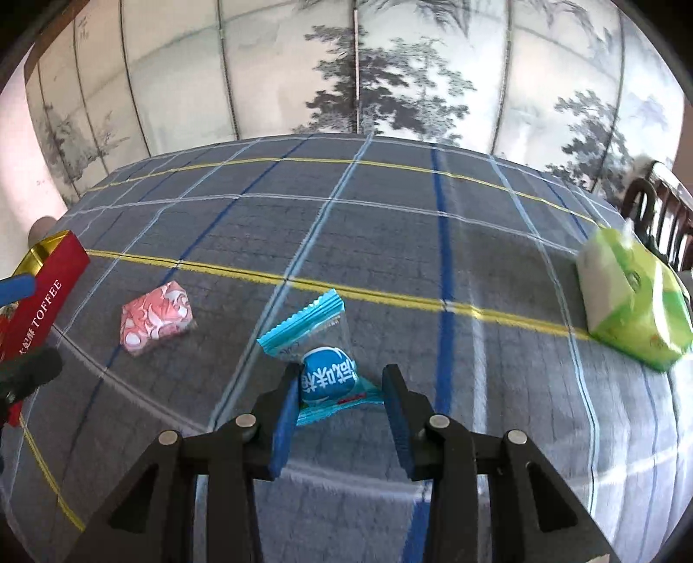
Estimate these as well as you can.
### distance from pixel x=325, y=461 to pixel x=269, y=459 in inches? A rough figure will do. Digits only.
2

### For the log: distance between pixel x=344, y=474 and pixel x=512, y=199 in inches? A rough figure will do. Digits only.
13

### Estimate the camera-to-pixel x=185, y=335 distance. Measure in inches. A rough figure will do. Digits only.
6

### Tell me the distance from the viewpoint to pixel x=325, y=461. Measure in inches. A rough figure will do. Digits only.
4

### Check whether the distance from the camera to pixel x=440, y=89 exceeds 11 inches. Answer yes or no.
Yes.

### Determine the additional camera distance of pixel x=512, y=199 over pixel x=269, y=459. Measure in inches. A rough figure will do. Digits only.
8

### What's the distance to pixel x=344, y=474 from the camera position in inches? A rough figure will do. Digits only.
4

